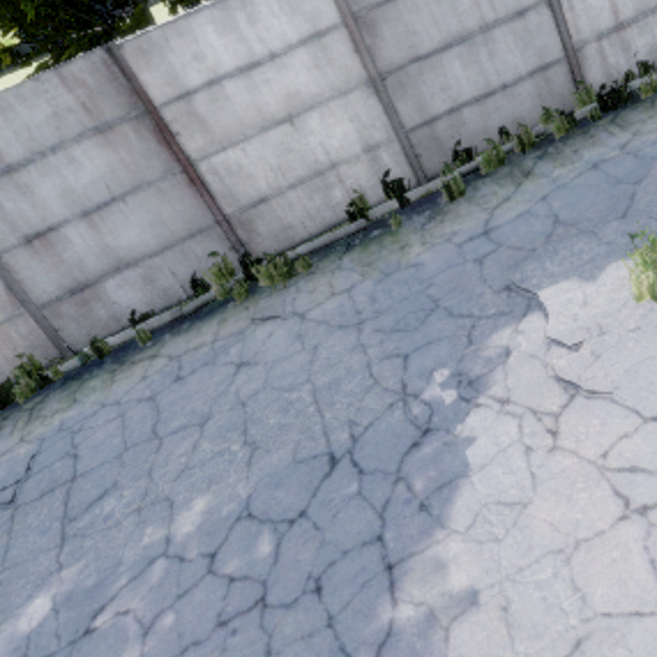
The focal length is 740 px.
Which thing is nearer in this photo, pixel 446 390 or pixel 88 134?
pixel 446 390

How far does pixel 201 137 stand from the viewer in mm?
10448

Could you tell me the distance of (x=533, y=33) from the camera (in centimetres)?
1011

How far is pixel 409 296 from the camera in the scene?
29.5 ft

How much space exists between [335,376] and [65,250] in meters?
4.96

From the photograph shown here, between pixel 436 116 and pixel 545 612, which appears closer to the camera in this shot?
pixel 545 612

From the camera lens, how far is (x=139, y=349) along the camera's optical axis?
11286 mm

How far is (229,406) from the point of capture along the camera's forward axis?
900cm

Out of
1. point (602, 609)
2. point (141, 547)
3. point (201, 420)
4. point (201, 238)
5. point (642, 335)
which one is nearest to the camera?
point (602, 609)

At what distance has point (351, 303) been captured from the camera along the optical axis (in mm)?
9495

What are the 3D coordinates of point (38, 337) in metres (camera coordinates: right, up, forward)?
(-4.05, 0.02, 11.95)

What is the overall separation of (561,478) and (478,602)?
3.64 feet

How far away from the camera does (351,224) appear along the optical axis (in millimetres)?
10974

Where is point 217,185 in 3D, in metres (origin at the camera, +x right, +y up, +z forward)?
(-1.52, 2.11, 10.89)

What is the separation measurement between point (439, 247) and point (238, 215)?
10.6ft

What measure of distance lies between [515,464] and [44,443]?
645cm

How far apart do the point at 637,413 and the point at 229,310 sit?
21.1 feet

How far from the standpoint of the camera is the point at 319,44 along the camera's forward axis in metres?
9.88

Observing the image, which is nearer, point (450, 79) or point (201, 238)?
point (450, 79)

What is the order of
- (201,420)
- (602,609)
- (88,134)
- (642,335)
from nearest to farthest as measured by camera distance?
(602,609), (642,335), (201,420), (88,134)

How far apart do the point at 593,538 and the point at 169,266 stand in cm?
788

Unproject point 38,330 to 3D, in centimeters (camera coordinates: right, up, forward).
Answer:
(-404, 11, 1189)

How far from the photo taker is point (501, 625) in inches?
207
